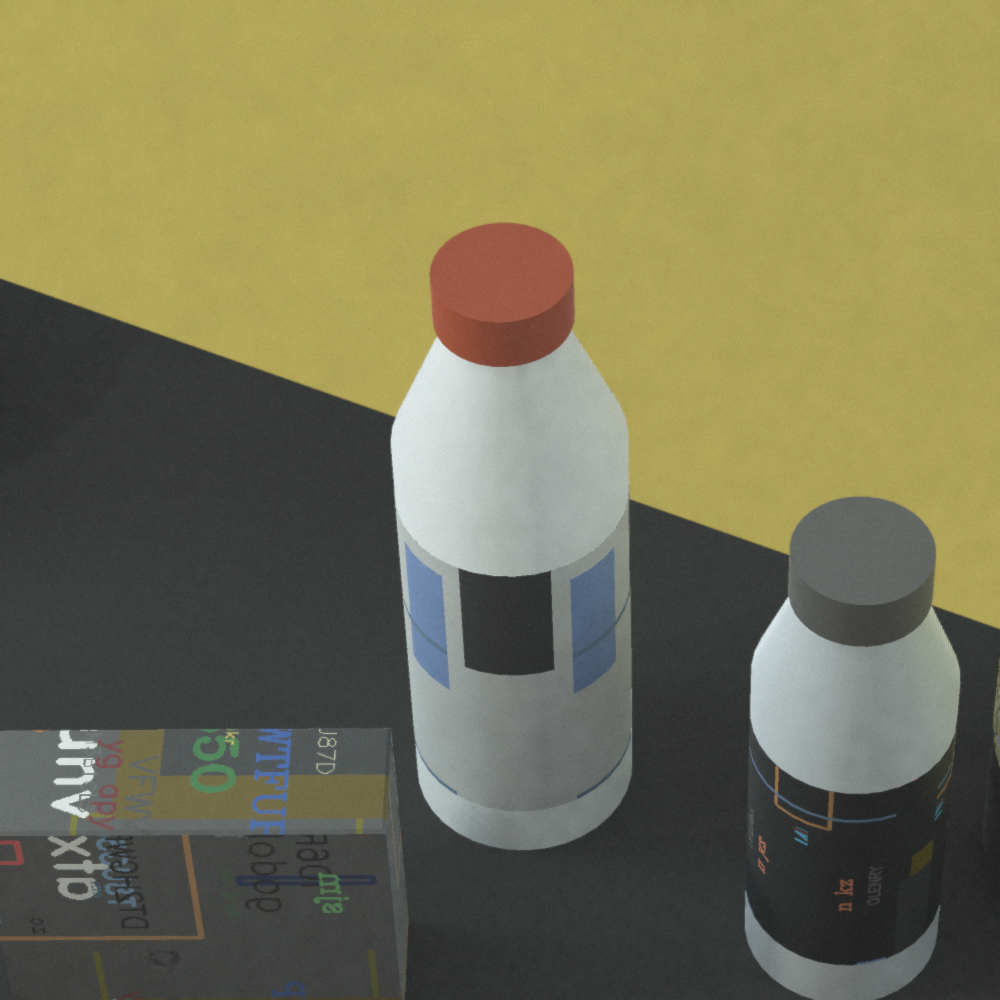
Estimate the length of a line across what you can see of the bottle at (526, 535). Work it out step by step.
True span ≈ 5.1 cm
Edge pixels: (398, 539), (629, 532)
Span in pixels = √((629 − 398)² + (539 − 532)²) = 231 px
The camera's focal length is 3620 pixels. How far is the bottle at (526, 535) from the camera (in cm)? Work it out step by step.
Depth = focal length × true span ÷ span in pixels = 3620 × 5.1 ÷ 231 = 79.9 cm
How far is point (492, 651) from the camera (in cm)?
80.2
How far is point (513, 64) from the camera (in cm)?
219.4
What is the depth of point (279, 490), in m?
0.936
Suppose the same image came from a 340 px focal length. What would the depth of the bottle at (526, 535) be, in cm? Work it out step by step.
Depth = focal length × true span ÷ span in pixels = 340 × 5.1 ÷ 231 = 7.5 cm
